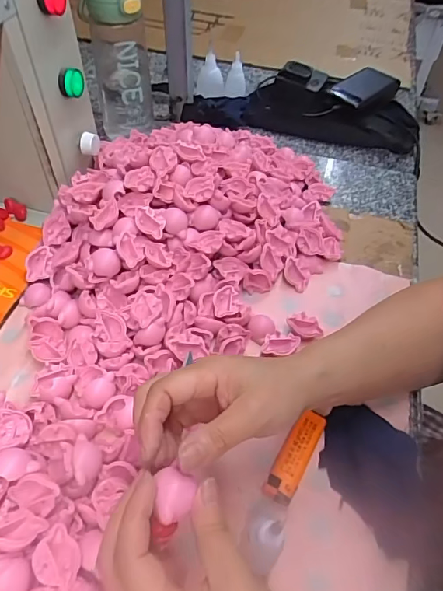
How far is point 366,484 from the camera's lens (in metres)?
0.352

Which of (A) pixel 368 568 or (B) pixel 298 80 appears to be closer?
(A) pixel 368 568

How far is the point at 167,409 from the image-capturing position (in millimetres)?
268

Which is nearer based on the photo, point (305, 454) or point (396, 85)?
point (305, 454)

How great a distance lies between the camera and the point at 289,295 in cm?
46.9

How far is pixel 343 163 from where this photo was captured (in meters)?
0.633

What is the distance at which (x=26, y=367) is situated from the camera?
0.408 metres

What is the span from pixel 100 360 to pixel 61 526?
0.143 meters

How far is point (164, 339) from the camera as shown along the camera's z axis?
409 millimetres

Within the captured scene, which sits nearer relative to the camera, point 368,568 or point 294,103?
point 368,568

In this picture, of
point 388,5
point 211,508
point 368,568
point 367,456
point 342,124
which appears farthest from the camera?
point 388,5

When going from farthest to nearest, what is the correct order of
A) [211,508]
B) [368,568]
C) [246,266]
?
[246,266], [368,568], [211,508]

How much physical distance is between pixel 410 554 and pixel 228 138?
1.478 ft

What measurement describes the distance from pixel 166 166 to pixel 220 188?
0.072 meters

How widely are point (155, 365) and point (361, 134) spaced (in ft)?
1.581

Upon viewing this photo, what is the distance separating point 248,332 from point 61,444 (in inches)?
7.29

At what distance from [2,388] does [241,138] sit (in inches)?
16.17

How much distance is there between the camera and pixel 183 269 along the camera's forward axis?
17.19 inches

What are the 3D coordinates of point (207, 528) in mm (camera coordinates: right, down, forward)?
(-8, 125, 239)

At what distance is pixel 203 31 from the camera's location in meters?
0.865

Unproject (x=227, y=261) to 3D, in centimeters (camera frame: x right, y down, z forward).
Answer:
(0.6, -3.6, 46.9)

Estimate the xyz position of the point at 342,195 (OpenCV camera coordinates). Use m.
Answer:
(0.158, -0.131, 0.585)

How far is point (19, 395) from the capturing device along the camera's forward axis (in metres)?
0.386
